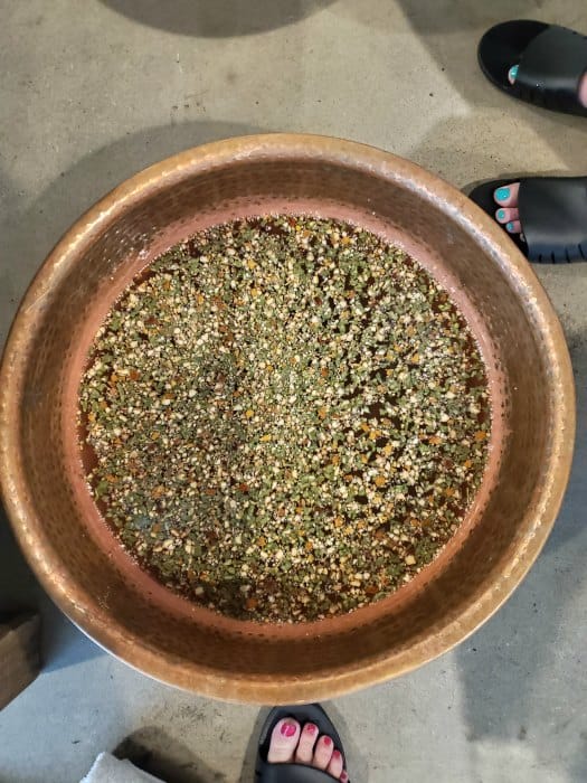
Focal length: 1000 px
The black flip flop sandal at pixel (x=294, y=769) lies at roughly 109.0 centimetres from the camera.
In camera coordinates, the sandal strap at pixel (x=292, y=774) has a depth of 108.8 centimetres.
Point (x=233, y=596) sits 100.5 centimetres from the camera.
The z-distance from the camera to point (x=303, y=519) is 100.7 centimetres.
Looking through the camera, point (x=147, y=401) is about 100.9 centimetres away.
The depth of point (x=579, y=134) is 109.2 centimetres.
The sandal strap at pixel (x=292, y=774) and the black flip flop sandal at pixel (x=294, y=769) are 0.6 centimetres apart.
